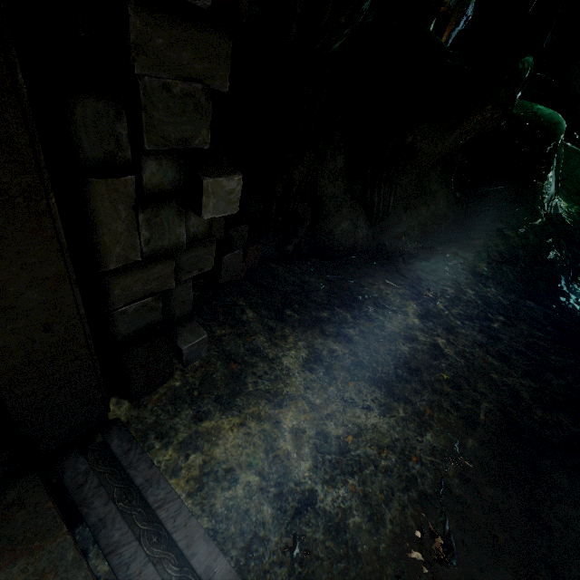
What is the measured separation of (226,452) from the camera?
8.33 feet

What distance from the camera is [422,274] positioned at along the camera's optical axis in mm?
6629

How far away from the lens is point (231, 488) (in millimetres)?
2344

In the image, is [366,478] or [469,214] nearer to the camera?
[366,478]

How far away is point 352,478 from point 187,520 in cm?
137

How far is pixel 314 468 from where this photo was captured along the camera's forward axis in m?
2.55

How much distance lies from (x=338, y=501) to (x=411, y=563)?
0.63 meters

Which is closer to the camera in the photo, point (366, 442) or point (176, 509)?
point (176, 509)

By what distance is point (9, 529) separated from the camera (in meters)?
1.81

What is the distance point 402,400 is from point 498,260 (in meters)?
6.32

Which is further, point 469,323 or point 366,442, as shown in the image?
point 469,323

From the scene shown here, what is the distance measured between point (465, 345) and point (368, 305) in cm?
156

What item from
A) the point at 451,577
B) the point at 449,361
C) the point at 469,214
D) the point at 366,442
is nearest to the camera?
the point at 451,577

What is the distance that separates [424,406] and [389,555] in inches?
61.5

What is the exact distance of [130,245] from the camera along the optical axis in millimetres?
2057

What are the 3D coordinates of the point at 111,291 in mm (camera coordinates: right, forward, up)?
(-1299, 2115, -10)

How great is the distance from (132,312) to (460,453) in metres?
3.41

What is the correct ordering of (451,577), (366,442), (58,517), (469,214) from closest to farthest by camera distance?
(58,517) < (451,577) < (366,442) < (469,214)

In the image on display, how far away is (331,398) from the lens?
3.17m

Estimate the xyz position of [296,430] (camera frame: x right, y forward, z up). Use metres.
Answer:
(0.07, 2.79, -1.36)

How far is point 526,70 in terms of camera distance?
6875 millimetres

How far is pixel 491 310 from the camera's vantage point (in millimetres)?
5652

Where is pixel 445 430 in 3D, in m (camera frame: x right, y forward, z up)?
(1.68, 3.13, -1.52)
